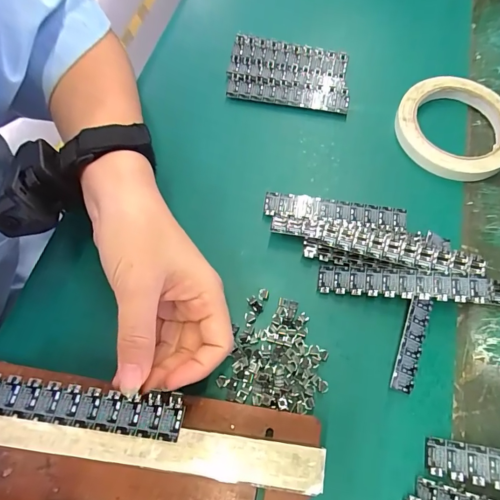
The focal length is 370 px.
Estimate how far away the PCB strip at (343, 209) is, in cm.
28.8
